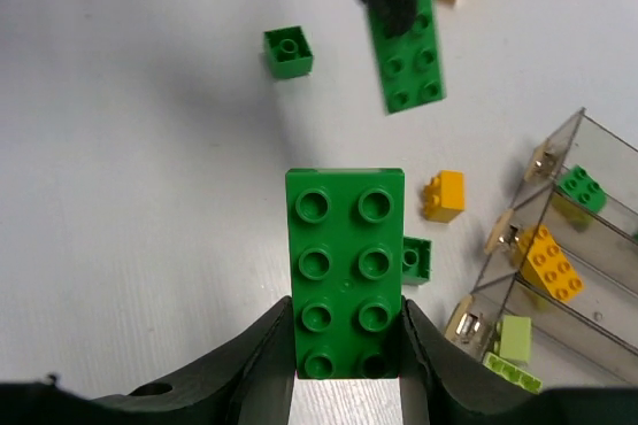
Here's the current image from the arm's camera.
(1) If I poke the containers at (627, 287) on its right side, will it slide toward the centre of the photo?
Solution: yes
(2) Would it be a mistake to describe the small dark green brick at (287, 52) as being to the left of the orange brick at (550, 264) in this photo?
Solution: no
(3) In an unaltered print of this photo, which half, left or right, should you tell a friend to check for the part of the containers at (627, 287)?
Solution: right
(4) Towing the long dark green two-by-four brick at (345, 270) and the small dark green brick at (287, 52) away from the lens together, is the small dark green brick at (287, 52) the trailing one?
Solution: no
(5) If the long dark green two-by-four brick at (345, 270) were turned to face the orange brick at (550, 264), would it be facing to the right or left in the photo?
Solution: right
